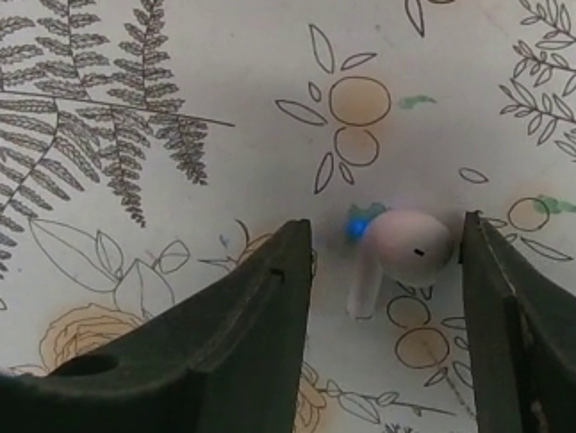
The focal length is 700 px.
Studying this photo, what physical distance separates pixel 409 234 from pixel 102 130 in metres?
0.07

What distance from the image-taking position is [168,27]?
147mm

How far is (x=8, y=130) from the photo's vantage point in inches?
6.62

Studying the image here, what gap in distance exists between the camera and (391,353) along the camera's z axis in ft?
0.55

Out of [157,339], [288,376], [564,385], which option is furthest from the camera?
[288,376]

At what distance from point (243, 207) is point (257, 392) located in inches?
2.81

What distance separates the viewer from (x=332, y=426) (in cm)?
18.2

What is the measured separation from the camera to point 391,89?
140 mm

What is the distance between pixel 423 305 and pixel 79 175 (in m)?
0.08

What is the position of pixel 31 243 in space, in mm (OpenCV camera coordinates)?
(-61, 6, 180)

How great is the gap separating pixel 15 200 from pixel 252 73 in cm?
6.8

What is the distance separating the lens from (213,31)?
0.14 meters

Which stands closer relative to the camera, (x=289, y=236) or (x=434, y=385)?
(x=289, y=236)

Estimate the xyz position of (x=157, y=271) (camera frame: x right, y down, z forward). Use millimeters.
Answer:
(-30, 13, 174)

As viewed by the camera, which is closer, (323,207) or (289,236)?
(289,236)

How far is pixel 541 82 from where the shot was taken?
13.1cm

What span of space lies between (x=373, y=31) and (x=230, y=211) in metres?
0.05

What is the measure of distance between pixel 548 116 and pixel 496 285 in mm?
48

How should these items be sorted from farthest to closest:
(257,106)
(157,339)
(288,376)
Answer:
(257,106), (288,376), (157,339)

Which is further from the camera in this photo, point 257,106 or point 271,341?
point 257,106

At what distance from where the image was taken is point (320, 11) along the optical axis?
0.14 m

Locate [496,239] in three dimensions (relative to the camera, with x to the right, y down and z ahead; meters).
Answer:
(0.039, 0.004, 0.128)

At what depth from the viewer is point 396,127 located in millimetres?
143
